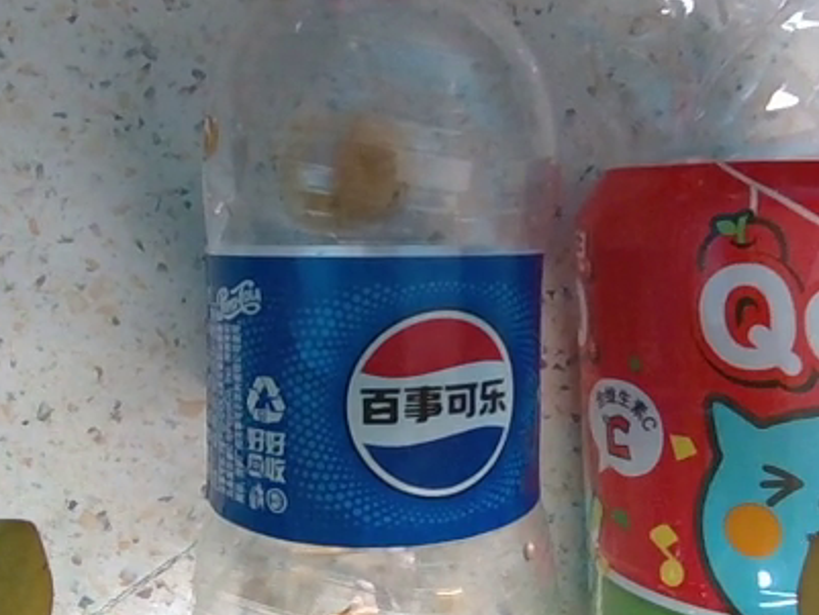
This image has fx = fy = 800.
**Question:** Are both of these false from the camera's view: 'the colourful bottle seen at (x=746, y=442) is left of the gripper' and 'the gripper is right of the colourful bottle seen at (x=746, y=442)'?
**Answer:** yes

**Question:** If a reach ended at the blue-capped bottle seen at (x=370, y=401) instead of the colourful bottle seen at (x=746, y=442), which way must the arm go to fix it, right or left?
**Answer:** right

